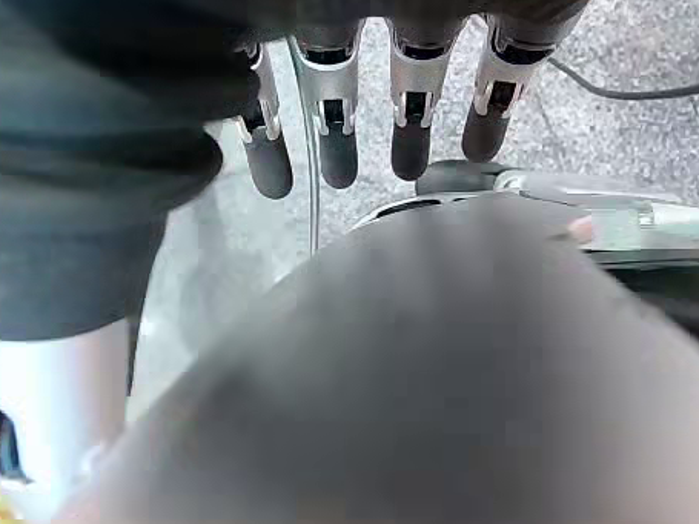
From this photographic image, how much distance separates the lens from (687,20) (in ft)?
1.898

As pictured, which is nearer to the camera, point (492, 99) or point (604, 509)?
point (604, 509)

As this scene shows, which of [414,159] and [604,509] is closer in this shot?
[604,509]

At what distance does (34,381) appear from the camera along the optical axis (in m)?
0.104

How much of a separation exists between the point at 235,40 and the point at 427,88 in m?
0.091

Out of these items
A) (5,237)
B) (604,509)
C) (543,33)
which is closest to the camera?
(604,509)

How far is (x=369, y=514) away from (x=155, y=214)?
0.060 metres

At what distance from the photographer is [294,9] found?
0.074 meters

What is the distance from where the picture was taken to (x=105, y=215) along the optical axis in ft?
0.267

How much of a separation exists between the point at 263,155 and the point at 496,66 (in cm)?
8.0

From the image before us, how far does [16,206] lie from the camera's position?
75 mm

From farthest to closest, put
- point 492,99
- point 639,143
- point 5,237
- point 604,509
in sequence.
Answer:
point 639,143 → point 492,99 → point 5,237 → point 604,509

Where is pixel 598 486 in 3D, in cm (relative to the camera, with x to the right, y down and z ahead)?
(3.5, 3.2, 6.5)

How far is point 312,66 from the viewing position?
148 millimetres

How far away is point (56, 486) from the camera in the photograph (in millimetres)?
119

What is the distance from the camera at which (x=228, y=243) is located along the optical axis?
2.254 feet

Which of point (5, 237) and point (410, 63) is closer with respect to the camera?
point (5, 237)

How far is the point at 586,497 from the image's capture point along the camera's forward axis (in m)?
0.062

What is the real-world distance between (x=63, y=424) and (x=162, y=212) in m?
0.062

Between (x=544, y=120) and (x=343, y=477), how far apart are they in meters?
0.697

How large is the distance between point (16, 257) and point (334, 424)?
2.35 inches

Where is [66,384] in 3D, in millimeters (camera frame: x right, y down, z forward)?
(-61, 27, 106)

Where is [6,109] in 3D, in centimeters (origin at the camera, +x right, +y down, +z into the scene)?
(-4.3, -1.9, 6.6)
